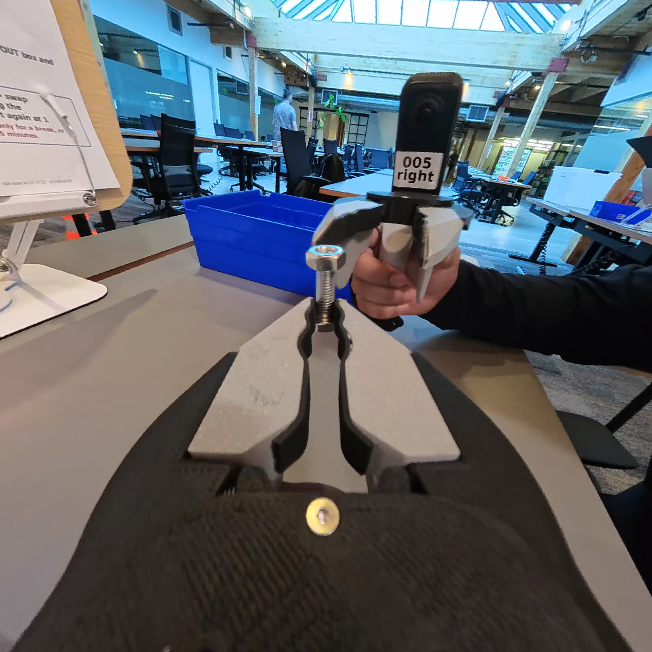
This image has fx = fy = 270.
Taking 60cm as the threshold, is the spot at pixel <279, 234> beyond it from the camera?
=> no
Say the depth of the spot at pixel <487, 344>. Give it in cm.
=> 36.8cm
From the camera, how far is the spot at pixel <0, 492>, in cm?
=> 16.3cm
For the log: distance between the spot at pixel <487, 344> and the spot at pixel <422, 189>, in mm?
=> 230mm
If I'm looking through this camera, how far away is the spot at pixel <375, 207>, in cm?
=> 19.7cm
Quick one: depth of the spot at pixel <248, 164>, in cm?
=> 410.7cm
